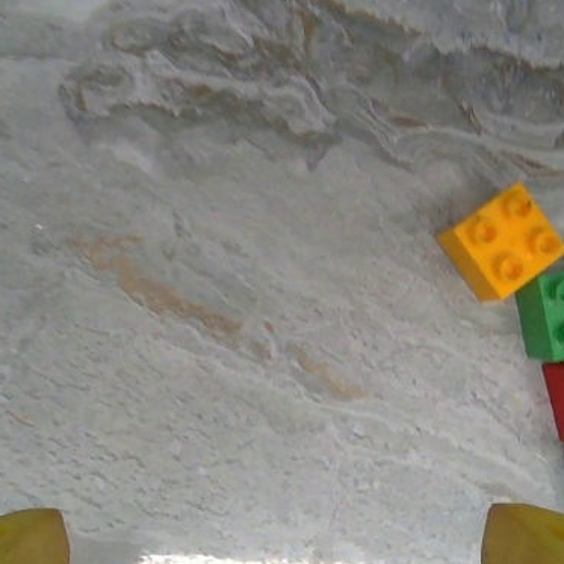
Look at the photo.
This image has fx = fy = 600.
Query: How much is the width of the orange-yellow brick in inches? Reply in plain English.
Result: To fit around the orange-yellow brick, the fingers should spread 1.4 inches.
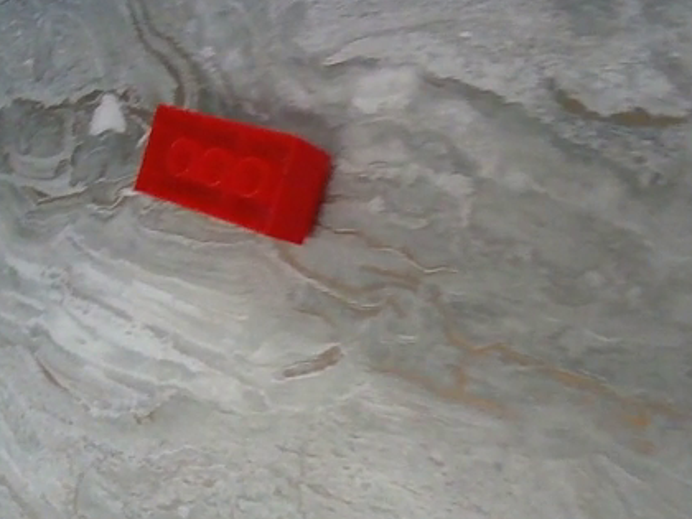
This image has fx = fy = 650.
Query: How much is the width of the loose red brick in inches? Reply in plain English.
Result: To fit around the loose red brick, the fingers should spread 1.2 inches.
